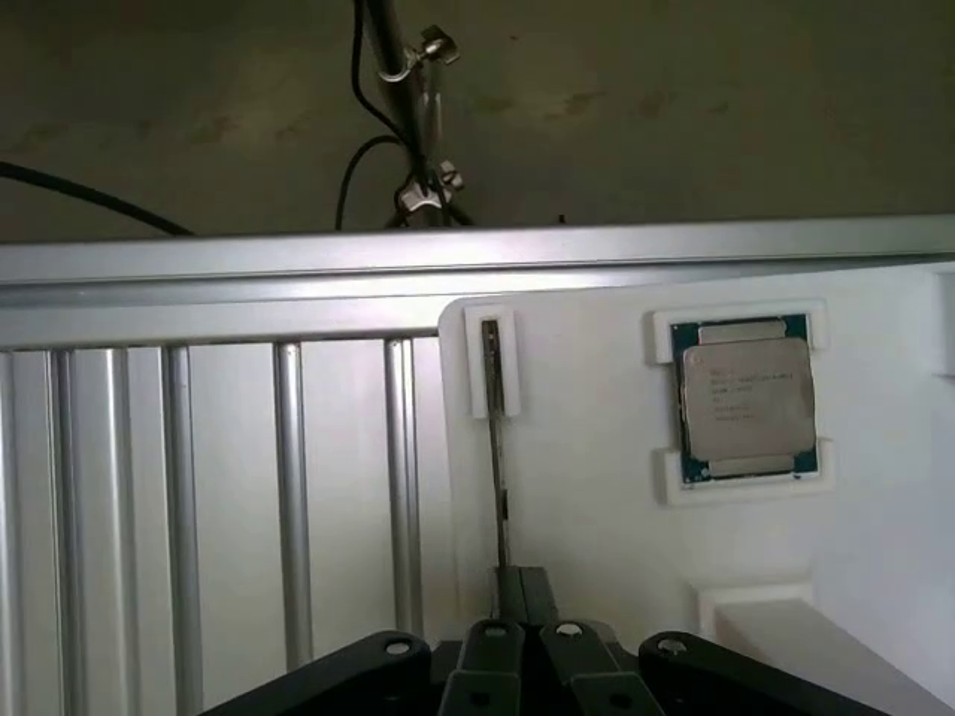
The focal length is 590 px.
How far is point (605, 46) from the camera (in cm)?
107.2
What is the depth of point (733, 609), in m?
0.192
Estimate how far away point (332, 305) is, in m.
0.206
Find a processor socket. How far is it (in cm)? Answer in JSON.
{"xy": [743, 372], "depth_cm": 18.8}
